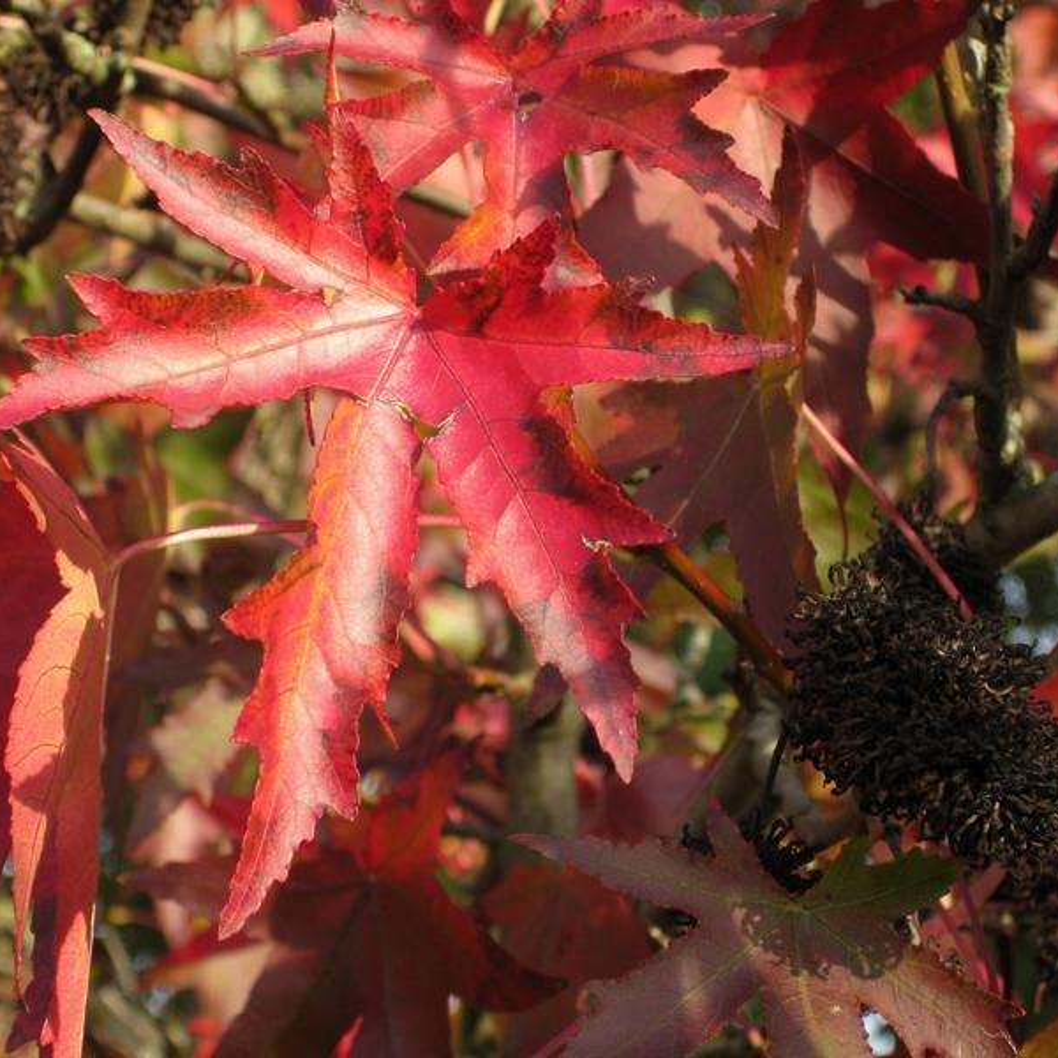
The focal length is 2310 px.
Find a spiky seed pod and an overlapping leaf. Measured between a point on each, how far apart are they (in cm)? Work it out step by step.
Spiky seed pod: at (931, 711), depth ≈ 22.4 cm
Overlapping leaf: at (401, 376), depth ≈ 22.1 cm
Offset across the image ≈ 6.1 cm
Depth offset = 22.4 - 22.1 = 0.3 cm
Straight-line distance = √(offset across the image² + depth offset²) = √(6.1² + 0.3²) = 6.1 cm
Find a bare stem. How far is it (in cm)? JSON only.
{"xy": [723, 612], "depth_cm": 24.5}
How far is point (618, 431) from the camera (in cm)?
25.4
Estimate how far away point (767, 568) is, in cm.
24.1
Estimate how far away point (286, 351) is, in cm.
21.7
